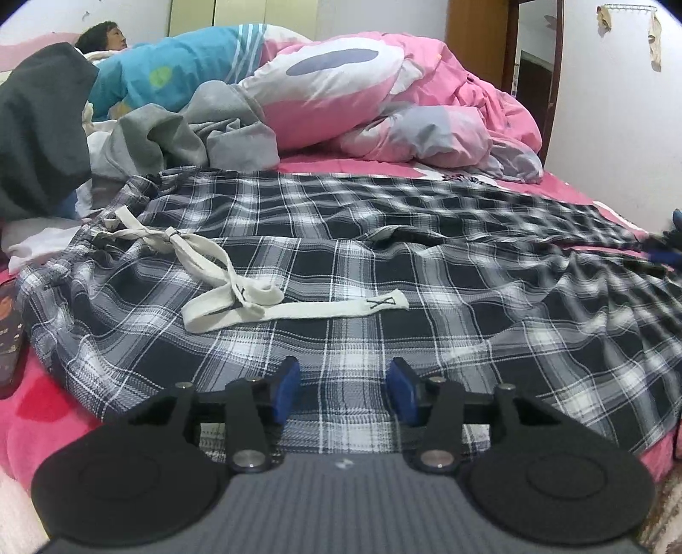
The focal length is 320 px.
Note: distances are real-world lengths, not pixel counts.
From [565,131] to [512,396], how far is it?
87.70 inches

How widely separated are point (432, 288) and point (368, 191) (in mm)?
257

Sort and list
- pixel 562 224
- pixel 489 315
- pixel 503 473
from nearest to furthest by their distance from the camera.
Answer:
1. pixel 503 473
2. pixel 489 315
3. pixel 562 224

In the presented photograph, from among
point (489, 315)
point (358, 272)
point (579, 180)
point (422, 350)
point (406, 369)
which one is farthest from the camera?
point (579, 180)

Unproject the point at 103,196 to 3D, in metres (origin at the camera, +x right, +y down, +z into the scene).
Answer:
(-0.312, -0.124, 0.313)

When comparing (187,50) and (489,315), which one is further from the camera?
(187,50)

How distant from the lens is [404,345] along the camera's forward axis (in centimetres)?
17.4

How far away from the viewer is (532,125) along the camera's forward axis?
900mm

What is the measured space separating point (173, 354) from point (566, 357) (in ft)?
0.748

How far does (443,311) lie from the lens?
0.198m

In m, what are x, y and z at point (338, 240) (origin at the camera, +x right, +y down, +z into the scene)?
(-0.005, -0.042, 0.265)

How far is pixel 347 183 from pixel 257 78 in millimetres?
265

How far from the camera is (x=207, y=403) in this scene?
0.087m

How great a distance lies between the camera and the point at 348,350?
16.7 centimetres

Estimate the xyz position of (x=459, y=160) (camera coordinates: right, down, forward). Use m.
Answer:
(0.239, -0.270, 0.586)

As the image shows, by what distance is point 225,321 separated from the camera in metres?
0.174

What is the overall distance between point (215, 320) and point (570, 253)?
37.3 cm

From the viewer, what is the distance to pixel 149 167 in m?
0.349

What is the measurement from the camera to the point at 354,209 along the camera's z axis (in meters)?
0.319

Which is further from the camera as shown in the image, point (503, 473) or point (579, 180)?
point (579, 180)

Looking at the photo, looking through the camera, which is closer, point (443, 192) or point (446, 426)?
point (446, 426)

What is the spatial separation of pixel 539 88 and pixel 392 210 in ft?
13.222

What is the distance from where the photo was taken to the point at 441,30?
1855 mm
